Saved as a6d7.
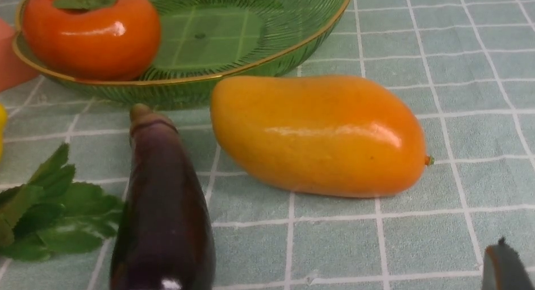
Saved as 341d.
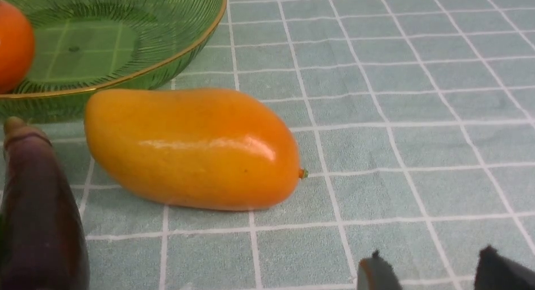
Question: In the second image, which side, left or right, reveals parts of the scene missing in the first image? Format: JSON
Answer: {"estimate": "right"}

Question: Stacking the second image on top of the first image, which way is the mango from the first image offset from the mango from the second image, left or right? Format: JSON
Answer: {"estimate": "right"}

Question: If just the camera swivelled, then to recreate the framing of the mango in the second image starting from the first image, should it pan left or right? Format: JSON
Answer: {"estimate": "right"}

